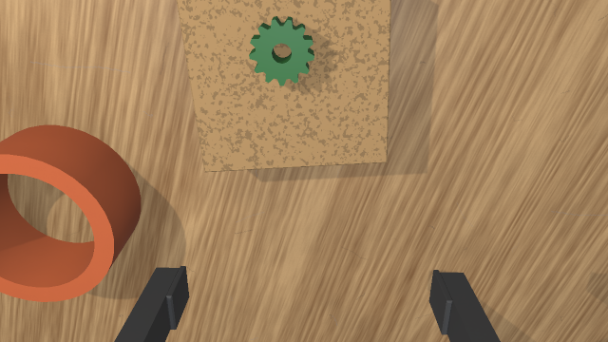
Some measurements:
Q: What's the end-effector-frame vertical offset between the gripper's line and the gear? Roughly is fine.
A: About 2 inches up.
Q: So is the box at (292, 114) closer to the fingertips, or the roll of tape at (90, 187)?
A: the box
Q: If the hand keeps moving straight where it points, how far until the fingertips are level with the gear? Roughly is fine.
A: 4 inches forward.
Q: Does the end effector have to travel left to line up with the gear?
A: yep
